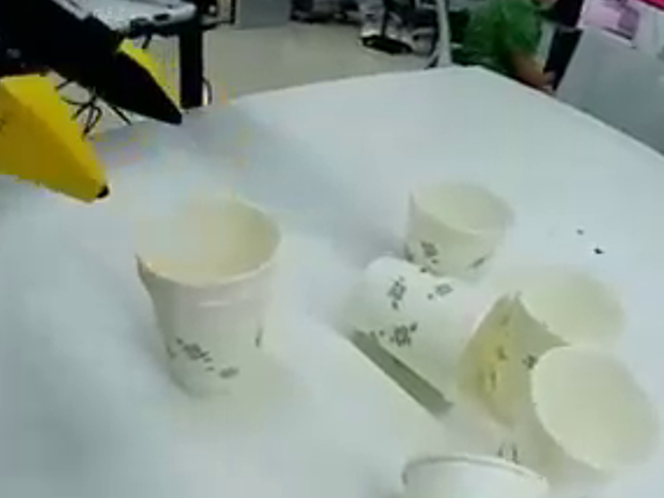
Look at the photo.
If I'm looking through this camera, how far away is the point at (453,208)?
It's roughly 32.8 centimetres from the lens.

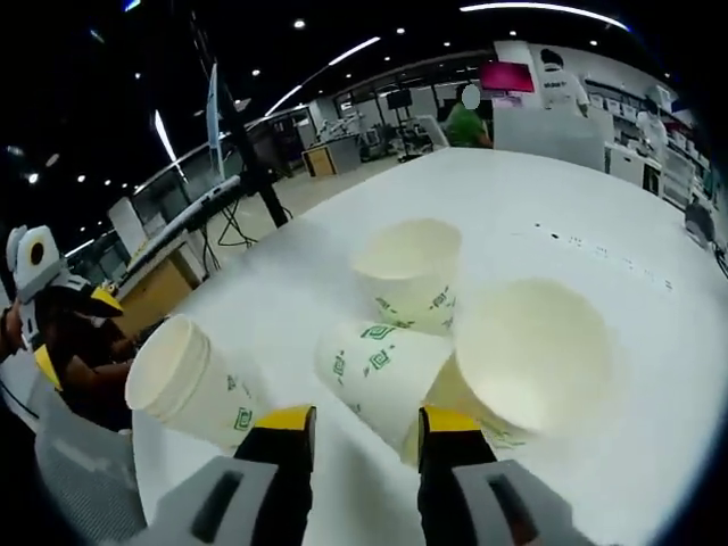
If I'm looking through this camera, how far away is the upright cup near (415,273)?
It's roughly 13.1 centimetres from the lens.

